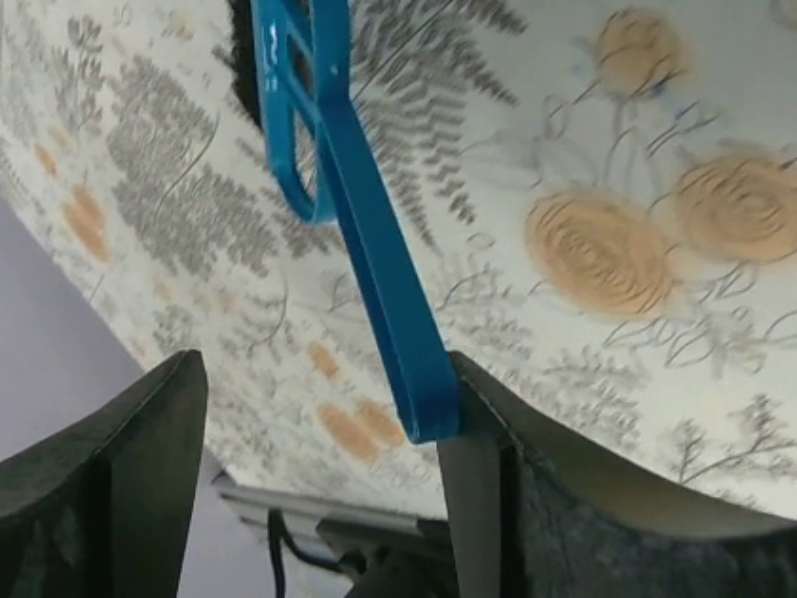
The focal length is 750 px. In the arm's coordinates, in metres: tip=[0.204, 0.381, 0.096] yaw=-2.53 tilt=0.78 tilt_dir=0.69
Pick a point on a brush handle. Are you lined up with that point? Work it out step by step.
Brush handle: at (363, 243)
Where the gripper would land, going straight down: (541, 169)
Offset right in the image ≈ -0.003 m
Offset up in the image ≈ 0.023 m (measured in the arm's xy plane; from this camera angle, the point appears below the landing spot)
Image right, in the arm's axes = (cos(yaw), sin(yaw)) = (cos(-2.53), sin(-2.53)) = (-0.819, -0.574)
Image up, in the arm's axes = (-sin(yaw), cos(yaw)) = (0.574, -0.819)
Move = offset right × image right + offset up × image up = -0.003 × (-0.819, -0.574) + 0.023 × (0.574, -0.819) = (0.016, -0.017) m
Target = tip + move = (0.204, 0.381) + (0.016, -0.017) = (0.220, 0.364) m
Distance to move = √(0.016² + (-0.017)²) = 0.023 m
Lined up (within 0.02 m)? 0.023 ≥ 0.02, so no
